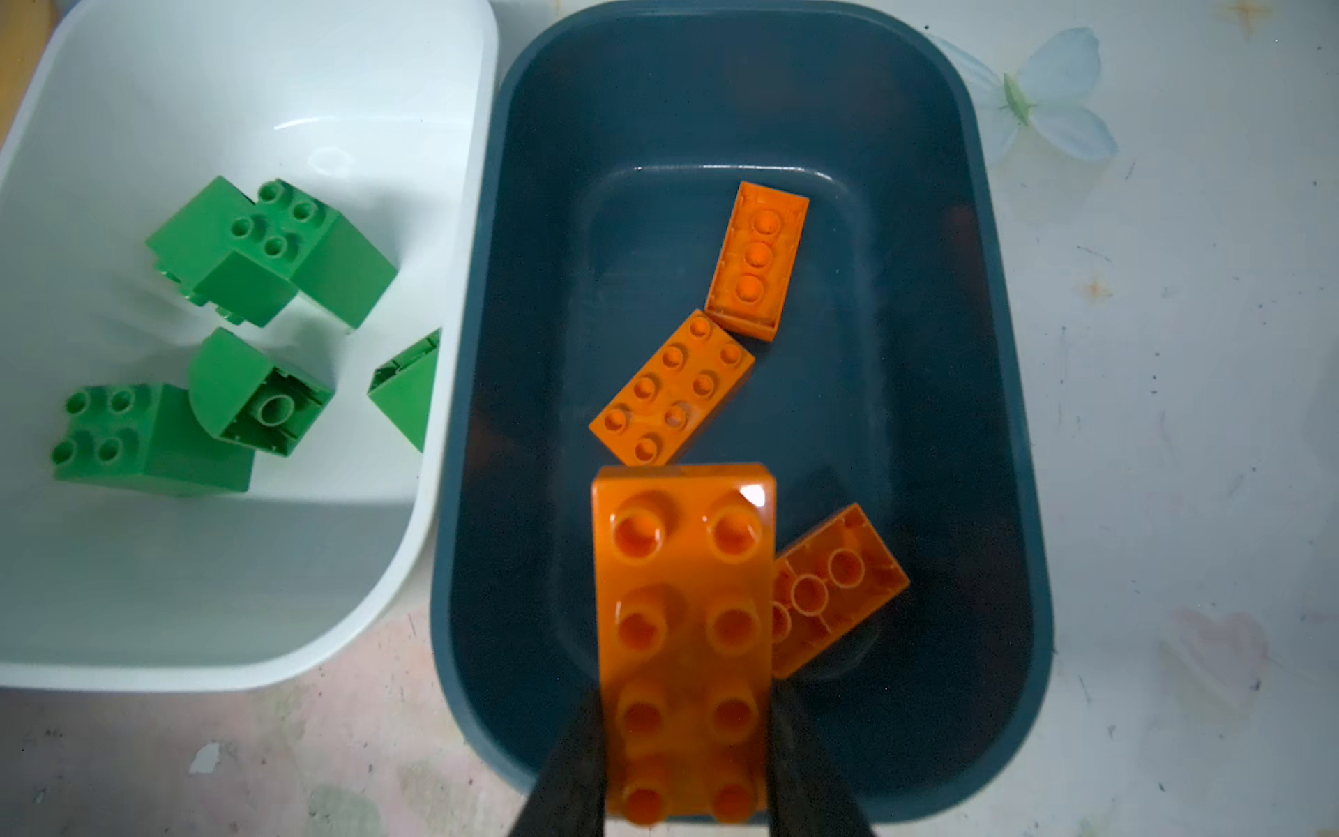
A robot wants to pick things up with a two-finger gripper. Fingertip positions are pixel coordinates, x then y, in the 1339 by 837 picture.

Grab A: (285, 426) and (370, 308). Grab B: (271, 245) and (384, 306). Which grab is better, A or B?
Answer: B

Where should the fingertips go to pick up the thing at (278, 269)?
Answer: [[293, 326], [378, 219]]

